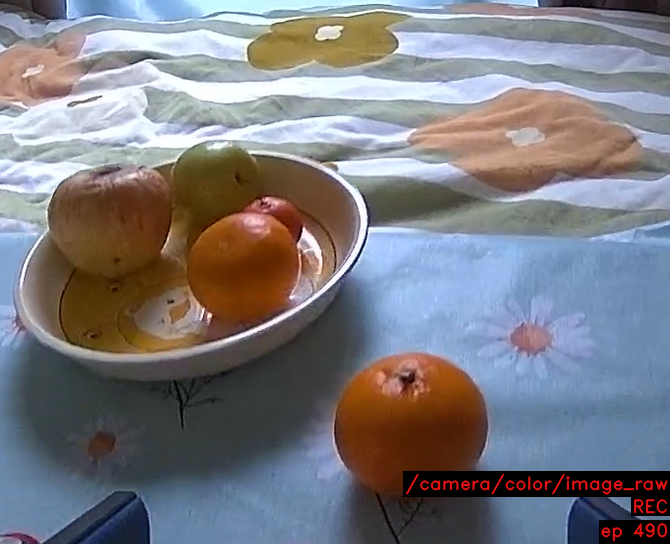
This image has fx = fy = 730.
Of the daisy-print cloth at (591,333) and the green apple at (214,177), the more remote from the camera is the green apple.
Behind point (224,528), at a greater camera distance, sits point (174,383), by 0.073 meters.
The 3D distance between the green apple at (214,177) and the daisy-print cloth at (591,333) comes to 0.236 meters.
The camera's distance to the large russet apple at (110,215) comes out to 0.393 meters.
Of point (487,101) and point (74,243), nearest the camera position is point (74,243).
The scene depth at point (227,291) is 0.362 meters.
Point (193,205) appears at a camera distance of 0.441 meters.
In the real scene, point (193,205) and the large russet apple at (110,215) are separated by 0.062 meters, point to point.
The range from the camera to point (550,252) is 0.420 meters.
